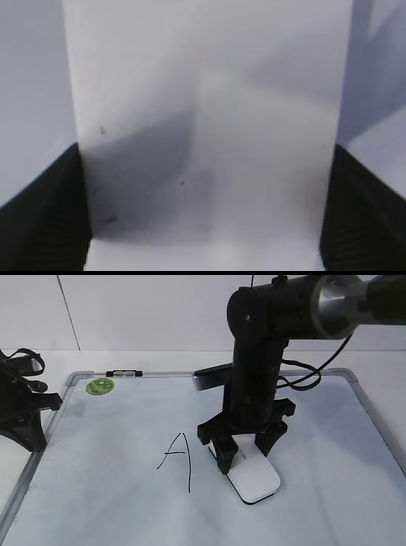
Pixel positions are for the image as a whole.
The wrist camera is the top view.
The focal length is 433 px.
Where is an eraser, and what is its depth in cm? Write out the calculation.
Position in the image: (206, 59)
Endpoints: (74, 112), (339, 112)
Size in pixels = 339 - 74 = 265 px
True size ≈ 6.2 cm
Distance from the camera = focal length · true size / size in pixels = 433 · 6.2 / 265 = 10.1 cm
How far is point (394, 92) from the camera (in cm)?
14.5
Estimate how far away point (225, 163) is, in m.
0.107
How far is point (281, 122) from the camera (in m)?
0.103
